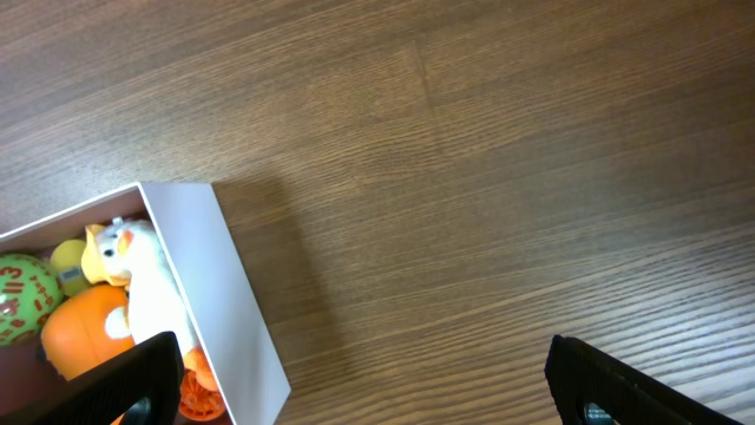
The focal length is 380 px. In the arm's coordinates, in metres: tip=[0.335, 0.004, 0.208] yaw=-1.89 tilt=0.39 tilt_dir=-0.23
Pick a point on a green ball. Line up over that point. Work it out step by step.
Green ball: at (30, 288)
Where the gripper would land: (386, 242)
Error right in the picture ≈ -0.249 m
Error up in the picture ≈ -0.027 m
Picture right, in the arm's axes = (cos(yaw), sin(yaw)) = (cos(-1.89), sin(-1.89)) = (-0.314, -0.949)
Picture up, in the arm's axes = (-sin(yaw), cos(yaw)) = (0.949, -0.314)
Move = error right × picture right + error up × picture up = -0.249 × (-0.314, -0.949) + (-0.027) × (0.949, -0.314) = (0.053, 0.245) m
Target = tip + move = (0.335, 0.004) + (0.053, 0.245) = (0.388, 0.249) m
Distance to move = √(0.053² + 0.245²) = 0.251 m
Lined up before moving (within 0.02 m)? 0.251 ≥ 0.02, so no
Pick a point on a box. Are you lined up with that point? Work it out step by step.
Box: at (179, 204)
Where the gripper would land: (386, 242)
Error right in the picture ≈ -0.142 m
Error up in the picture ≈ 0.032 m
Picture right, in the arm's axes = (cos(yaw), sin(yaw)) = (cos(-1.89), sin(-1.89)) = (-0.314, -0.949)
Picture up, in the arm's axes = (-sin(yaw), cos(yaw)) = (0.949, -0.314)
Move = error right × picture right + error up × picture up = -0.142 × (-0.314, -0.949) + 0.032 × (0.949, -0.314) = (0.075, 0.125) m
Target = tip + move = (0.335, 0.004) + (0.075, 0.125) = (0.410, 0.129) m
Distance to move = √(0.075² + 0.125²) = 0.146 m
Lined up (within 0.02 m)? 0.146 ≥ 0.02, so no
